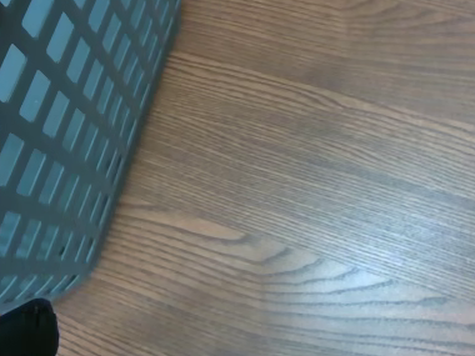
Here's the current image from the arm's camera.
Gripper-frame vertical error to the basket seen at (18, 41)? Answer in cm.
4.8 up
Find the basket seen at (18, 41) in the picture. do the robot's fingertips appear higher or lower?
lower
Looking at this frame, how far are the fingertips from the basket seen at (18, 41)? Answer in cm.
17.1
